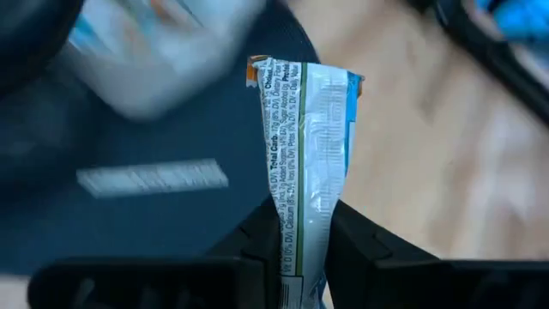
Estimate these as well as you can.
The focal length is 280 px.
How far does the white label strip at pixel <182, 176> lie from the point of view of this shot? 21 centimetres
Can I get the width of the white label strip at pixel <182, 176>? 2 centimetres
